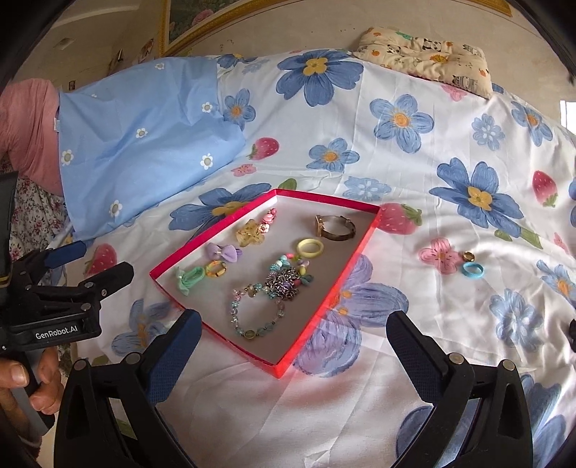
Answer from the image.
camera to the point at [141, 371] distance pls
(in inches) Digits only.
2.2

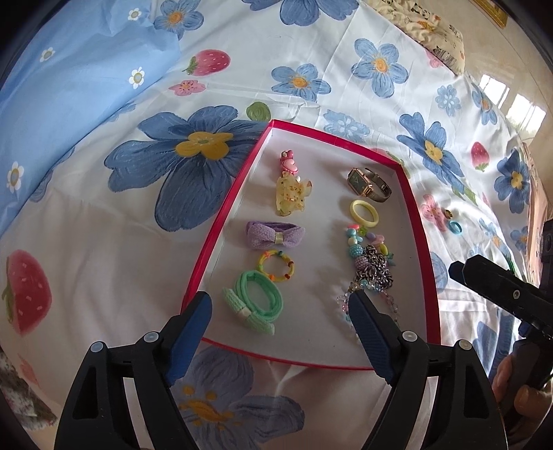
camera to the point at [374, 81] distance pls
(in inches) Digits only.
15.9

